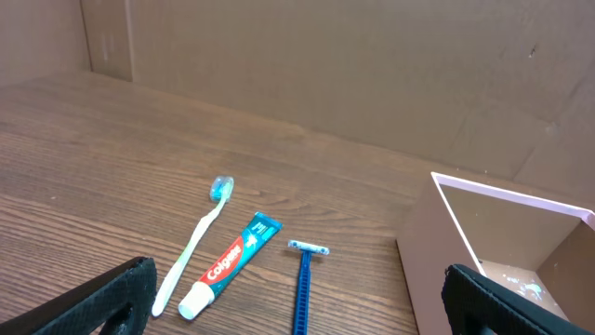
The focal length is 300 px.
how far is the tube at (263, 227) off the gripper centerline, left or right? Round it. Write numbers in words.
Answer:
Left: four centimetres
